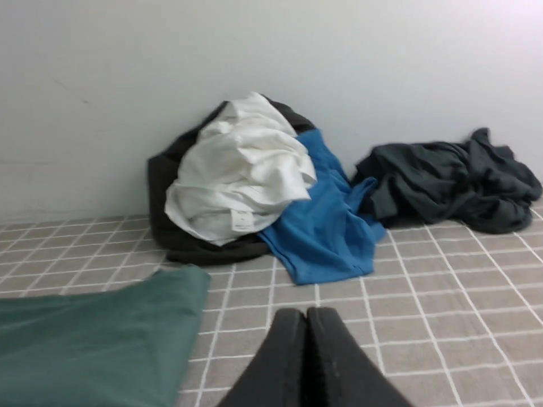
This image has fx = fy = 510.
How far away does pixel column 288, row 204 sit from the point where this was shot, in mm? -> 647 millimetres
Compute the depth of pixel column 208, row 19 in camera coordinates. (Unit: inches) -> 28.8 inches
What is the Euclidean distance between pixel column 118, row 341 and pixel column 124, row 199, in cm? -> 45.5 centimetres
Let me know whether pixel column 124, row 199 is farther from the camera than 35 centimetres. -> yes
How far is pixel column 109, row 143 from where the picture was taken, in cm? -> 83.1 centimetres
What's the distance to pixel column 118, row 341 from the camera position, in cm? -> 44.2 centimetres
